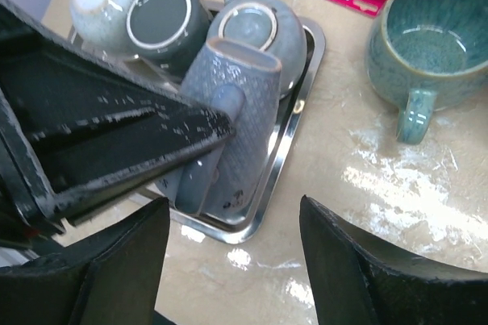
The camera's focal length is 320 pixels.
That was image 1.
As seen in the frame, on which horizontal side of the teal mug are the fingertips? left
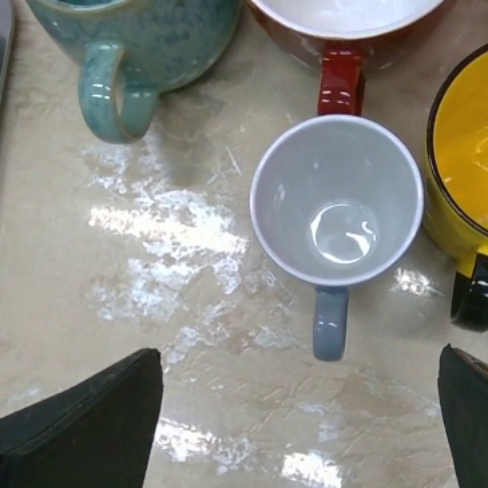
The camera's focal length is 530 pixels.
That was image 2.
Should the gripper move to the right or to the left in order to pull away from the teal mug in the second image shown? right
